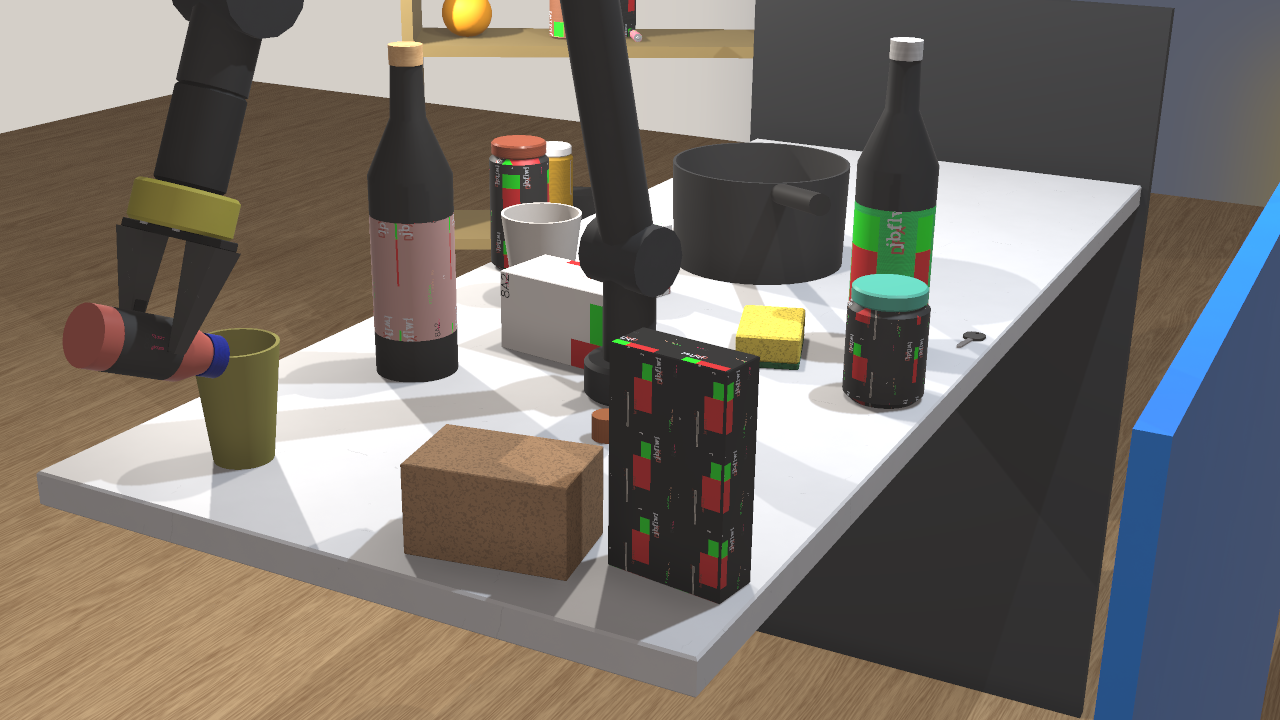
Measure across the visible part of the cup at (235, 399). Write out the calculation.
Real span ≈ 11.5 cm
Edges: (233, 469), (239, 328)
Span in pixels = √((239 − 233)² + (469 − 328)²) = 141 px
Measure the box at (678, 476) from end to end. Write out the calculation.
Real span ≈ 17.3 cm
Edges: (674, 587), (685, 338)
Span in pixels = √((685 − 674)² + (587 − 338)²) = 249 px
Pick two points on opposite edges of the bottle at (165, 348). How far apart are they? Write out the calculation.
Real span ≈ 11.1 cm
Edges: (63, 332), (228, 359)
Span in pixels = √((228 − 63)² + (359 − 332)²) = 167 px
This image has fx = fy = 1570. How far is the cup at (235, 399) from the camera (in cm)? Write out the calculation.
Depth = focal length × real span / span in pixels = 1570 × 11.5 / 141 = 128.0 cm
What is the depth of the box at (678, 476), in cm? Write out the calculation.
Depth = focal length × real span / span in pixels = 1570 × 17.3 / 249 = 109.1 cm
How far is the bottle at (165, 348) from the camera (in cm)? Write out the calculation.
Depth = focal length × real span / span in pixels = 1570 × 11.1 / 167 = 104.4 cm
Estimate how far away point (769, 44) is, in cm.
236.2
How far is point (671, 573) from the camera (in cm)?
107.4
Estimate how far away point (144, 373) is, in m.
1.02
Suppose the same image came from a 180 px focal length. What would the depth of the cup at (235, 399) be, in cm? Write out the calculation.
Depth = focal length × real span / span in pixels = 180 × 11.5 / 141 = 14.7 cm
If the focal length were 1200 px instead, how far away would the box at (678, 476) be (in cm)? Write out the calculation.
Depth = focal length × real span / span in pixels = 1200 × 17.3 / 249 = 83.4 cm
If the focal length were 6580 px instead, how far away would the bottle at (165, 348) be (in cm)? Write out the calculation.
Depth = focal length × real span / span in pixels = 6580 × 11.1 / 167 = 437.4 cm
